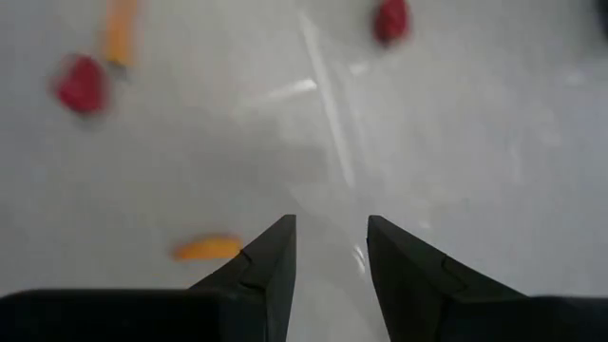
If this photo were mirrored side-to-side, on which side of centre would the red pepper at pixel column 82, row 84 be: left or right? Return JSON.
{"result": "right"}
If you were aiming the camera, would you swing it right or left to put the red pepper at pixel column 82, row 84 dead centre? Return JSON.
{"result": "left"}
